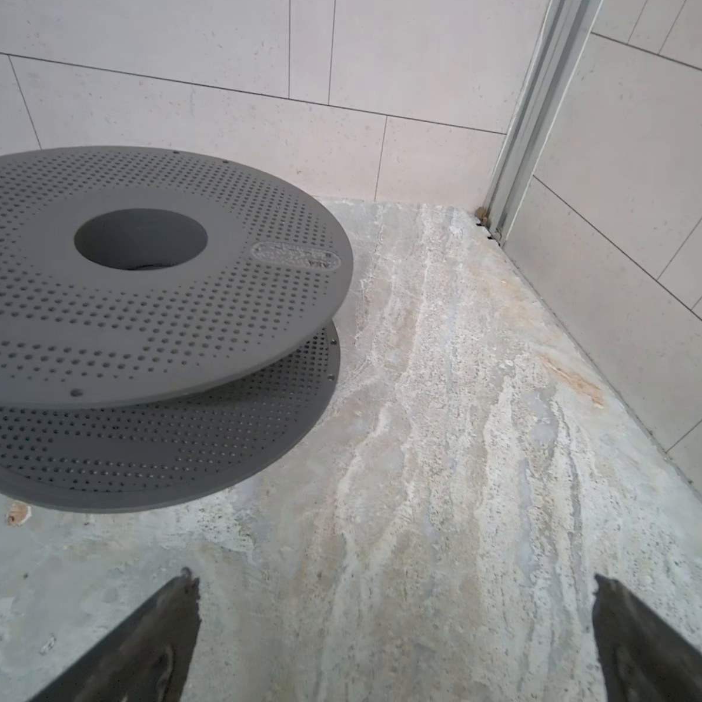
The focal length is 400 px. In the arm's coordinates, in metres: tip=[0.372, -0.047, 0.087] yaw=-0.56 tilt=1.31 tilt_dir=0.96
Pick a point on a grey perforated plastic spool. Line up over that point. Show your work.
Grey perforated plastic spool: pixel (150, 455)
Where the gripper would land: (351, 689)
Gap right in the picture ≈ -0.099 m
Gap up in the picture ≈ 0.079 m
Picture right, in the arm's axes = (cos(yaw), sin(yaw)) = (cos(-0.56), sin(-0.56)) = (0.847, -0.531)
Picture up, in the arm's axes = (-sin(yaw), cos(yaw)) = (0.531, 0.847)
Move = gap right × picture right + gap up × picture up = -0.099 × (0.847, -0.531) + 0.079 × (0.531, 0.847) = (-0.042, 0.119) m
New position = tip + move = (0.372, -0.047) + (-0.042, 0.119) = (0.330, 0.072) m
Distance to move = √((-0.042)² + 0.119²) = 0.126 m
Lined up before the move (within 0.02 m)? 0.126 ≥ 0.02, so no
